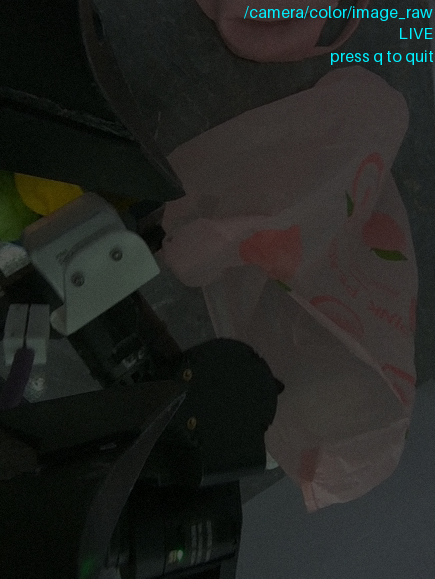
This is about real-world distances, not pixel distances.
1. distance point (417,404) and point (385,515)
~26.5 cm
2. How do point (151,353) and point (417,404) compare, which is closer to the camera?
point (151,353)
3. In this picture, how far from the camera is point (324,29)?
~46.5 cm
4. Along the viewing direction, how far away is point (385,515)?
~76.6 cm
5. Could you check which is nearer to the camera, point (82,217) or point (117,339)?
point (82,217)
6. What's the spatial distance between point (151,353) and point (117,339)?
~2.2 cm
